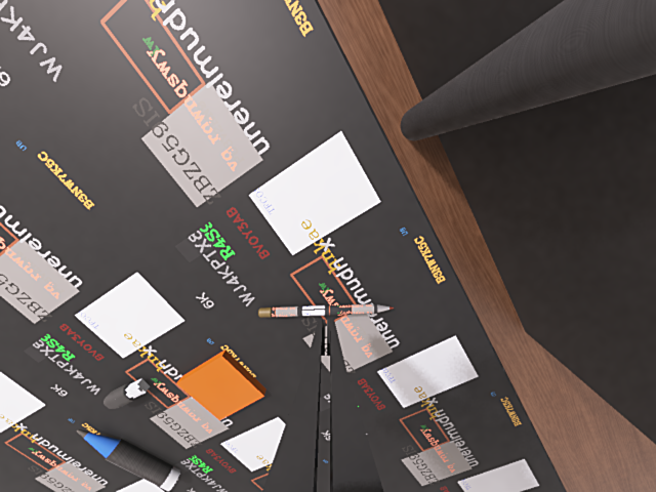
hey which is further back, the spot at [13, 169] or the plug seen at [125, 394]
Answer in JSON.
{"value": "plug seen at [125, 394]"}
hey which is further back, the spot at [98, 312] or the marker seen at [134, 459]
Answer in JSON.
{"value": "marker seen at [134, 459]"}
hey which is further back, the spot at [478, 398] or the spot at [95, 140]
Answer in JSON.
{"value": "spot at [478, 398]"}
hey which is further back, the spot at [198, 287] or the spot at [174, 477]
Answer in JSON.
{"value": "spot at [174, 477]"}
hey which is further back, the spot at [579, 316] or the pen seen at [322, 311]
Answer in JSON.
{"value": "spot at [579, 316]"}
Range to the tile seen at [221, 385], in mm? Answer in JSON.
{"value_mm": 224}
